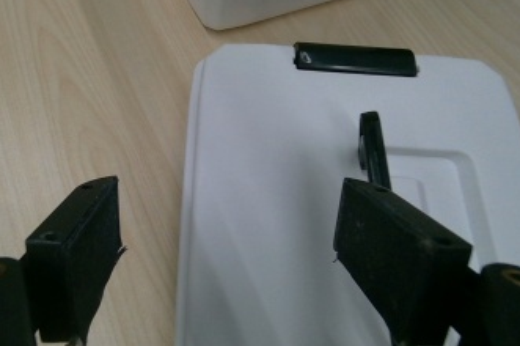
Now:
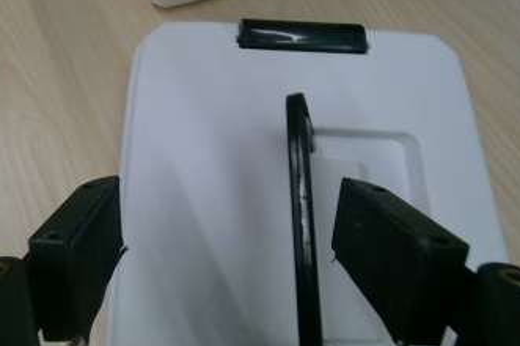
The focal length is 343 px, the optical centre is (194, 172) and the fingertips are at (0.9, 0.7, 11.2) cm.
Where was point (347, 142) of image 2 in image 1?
[401, 159]
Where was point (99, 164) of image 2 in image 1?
[159, 177]
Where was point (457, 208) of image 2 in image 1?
[516, 225]
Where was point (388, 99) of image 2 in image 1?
[440, 120]
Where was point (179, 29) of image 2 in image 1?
[239, 50]
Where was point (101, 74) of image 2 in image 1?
[157, 91]
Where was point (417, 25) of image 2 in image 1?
[455, 50]
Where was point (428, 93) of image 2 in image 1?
[478, 114]
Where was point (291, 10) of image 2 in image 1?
[335, 34]
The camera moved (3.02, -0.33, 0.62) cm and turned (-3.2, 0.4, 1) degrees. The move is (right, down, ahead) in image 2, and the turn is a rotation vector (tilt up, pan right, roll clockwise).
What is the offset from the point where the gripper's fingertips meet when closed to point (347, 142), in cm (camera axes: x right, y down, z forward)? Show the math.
Same point in image 1: (401, 159)
Lens distortion: small
With the camera's turn undone = (401, 159) rotated by (3.2, -0.4, -1) degrees = (398, 136)
Disparity in x = 398 − 347 = 51 px
Pixels from centre = 398 − 194 = 204 px
Depth = (focal length × move right − pixels from centre × move ahead) ÷ disparity = (343 × 3.02 − 204 × 0.62) ÷ 51 = (1035.86 − 126.48) ÷ 51 = 909.38 ÷ 51 = 17.8 cm
Right of the camera = (x − centre x) × depth ÷ focal length = (347 − 194) × 17.8 ÷ 343 = 7.9 cm
Down from the camera = (y − centre y) × depth ÷ focal length = (142 − 172) × 17.8 ÷ 343 = -1.6 cm
Offset = (right, down, depth) − fingertips = (7.9, -1.6, 17.8) − (0.9, 0.7, 11.2) = (7.0, -2.3, 6.6) cm
Between the fingers? no
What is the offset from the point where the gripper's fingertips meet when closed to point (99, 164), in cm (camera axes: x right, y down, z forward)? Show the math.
Same point in image 1: (159, 177)
Lens distortion: small
With the camera's turn undone = (159, 177) rotated by (3.2, -0.4, -1) degrees = (156, 158)
Disparity in x = 156 − 99 = 57 px
Pixels from centre = 156 − 194 = -38 px
Depth = (focal length × move right − pixels from centre × move ahead) ÷ disparity = (343 × 3.02 − (-38) × 0.62) ÷ 57 = (1035.86 − (-23.56)) ÷ 57 = 1059.42 ÷ 57 = 18.6 cm
Right of the camera = (x − centre x) × depth ÷ focal length = (99 − 194) × 18.6 ÷ 343 = -5.2 cm
Down from the camera = (y − centre y) × depth ÷ focal length = (164 − 172) × 18.6 ÷ 343 = -0.4 cm
Offset = (right, down, depth) − fingertips = (-5.2, -0.4, 18.6) − (0.9, 0.7, 11.2) = (-6.1, -1.1, 7.4) cm
Between the fingers? no
